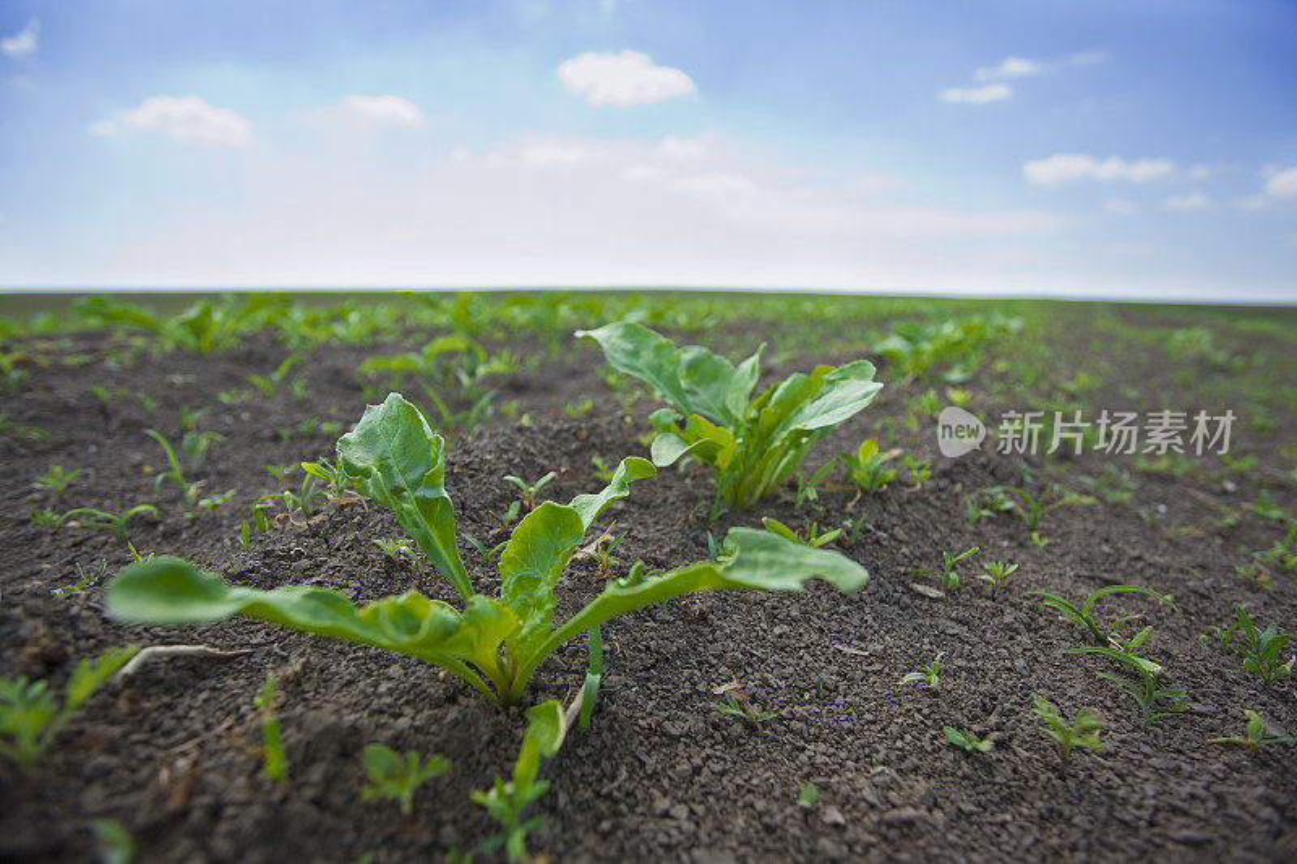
In three-dimensional space, how far apart are the small sprout @ (1091, 623) and the broad green leaf @ (320, 613) in centimeters? A rough figure will do. Say it as you would aloud.

Twenty-seven centimetres

In three-dimensional space, how far apart are the young plant @ (482, 621) and the surface at (42, 660) in centimeters? A rough figure will do. Say it as you would aloud.

Twelve centimetres

In three-dimensional space, how far apart are the surface at (694, 665) and the surface at (1200, 720) in centimeters? A rough figure will do. Say it as you would aloud.

Eighteen centimetres

